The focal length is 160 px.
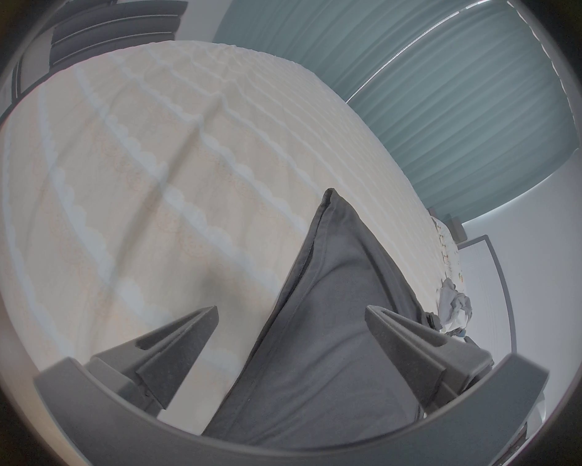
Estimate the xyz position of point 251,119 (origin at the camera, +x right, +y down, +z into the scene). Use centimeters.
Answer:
(-6.1, -17.7, 21.6)

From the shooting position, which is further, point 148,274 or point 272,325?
point 272,325

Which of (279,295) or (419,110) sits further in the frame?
(419,110)

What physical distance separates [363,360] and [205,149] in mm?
317

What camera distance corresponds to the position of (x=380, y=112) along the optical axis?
3.395ft

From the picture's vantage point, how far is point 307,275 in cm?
16.1

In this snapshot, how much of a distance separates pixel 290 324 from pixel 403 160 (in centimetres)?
166.2

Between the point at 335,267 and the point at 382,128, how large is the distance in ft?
4.970

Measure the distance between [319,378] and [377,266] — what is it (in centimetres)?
18.7

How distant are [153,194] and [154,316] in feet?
0.308

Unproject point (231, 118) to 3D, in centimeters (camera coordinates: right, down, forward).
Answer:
(-8.4, -16.2, 19.1)

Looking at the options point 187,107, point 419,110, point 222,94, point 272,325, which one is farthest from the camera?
point 419,110

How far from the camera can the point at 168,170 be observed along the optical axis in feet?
0.388

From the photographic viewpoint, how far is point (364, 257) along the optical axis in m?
0.230

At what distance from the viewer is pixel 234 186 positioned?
15.6 cm

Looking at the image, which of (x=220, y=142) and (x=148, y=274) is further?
(x=220, y=142)

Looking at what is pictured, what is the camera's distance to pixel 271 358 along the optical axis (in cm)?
11.3

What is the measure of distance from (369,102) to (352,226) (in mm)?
1439

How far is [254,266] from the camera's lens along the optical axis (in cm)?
14.0

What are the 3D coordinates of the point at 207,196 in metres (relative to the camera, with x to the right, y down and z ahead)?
(-0.077, -0.033, 0.135)

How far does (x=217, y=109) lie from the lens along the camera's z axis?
180 mm

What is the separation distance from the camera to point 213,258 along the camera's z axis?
122 millimetres

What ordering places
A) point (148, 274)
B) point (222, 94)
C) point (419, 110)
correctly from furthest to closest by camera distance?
point (419, 110) → point (222, 94) → point (148, 274)
